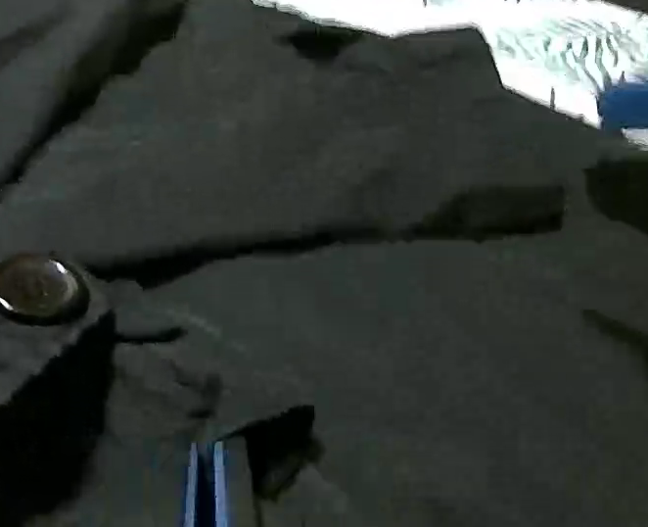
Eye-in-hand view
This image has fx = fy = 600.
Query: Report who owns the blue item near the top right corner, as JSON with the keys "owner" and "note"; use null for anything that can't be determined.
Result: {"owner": null, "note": "The photo can't show who owns the blue item."}
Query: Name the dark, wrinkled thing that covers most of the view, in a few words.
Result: Dark grey fabric
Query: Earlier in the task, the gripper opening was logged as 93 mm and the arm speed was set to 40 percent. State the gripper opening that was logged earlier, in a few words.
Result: 93 mm
Query: Give me the range from the camera to the spot at (319, 238). Answer in a sentence.
Result: It's about 201mm away.
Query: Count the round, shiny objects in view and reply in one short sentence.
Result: There is one round, shiny object in view.
